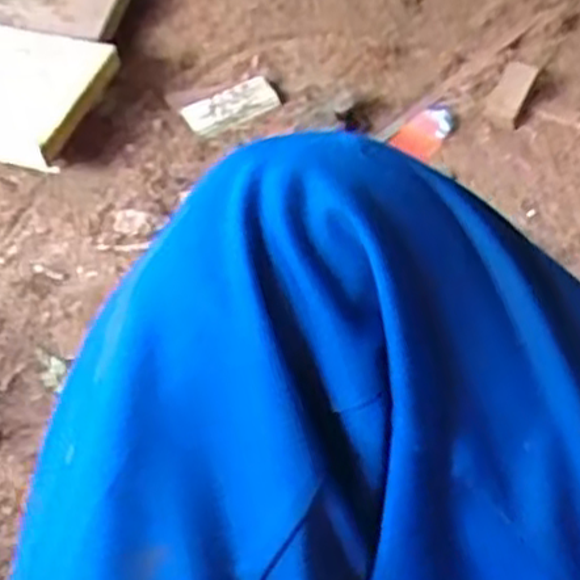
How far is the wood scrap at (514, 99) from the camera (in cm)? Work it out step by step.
Edges: (523, 62), (494, 125)
Real size ~ 10.0 cm
Size in pixels = sqrt((523 - 494)**2 + (125 - 62)**2) = 69 px
Focal length ~ 870 px
Depth = focal length * real size / size in pixels = 870 * 10.0 / 69 = 126.1 cm
